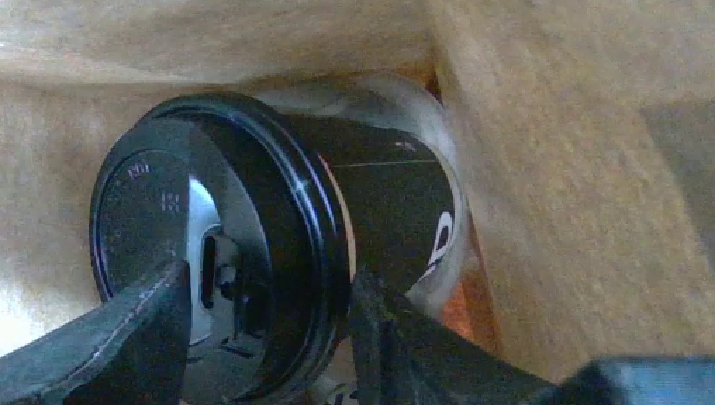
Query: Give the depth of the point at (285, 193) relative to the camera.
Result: I'd estimate 14.4 cm.
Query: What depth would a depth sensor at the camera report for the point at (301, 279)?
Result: It's 14.5 cm away.
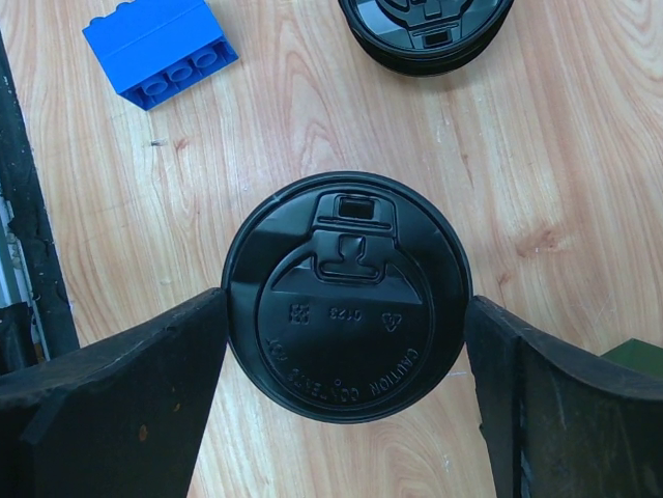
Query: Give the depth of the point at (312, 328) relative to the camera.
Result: I'd estimate 14.1 cm.
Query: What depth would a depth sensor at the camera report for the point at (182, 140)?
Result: It's 26.9 cm away.
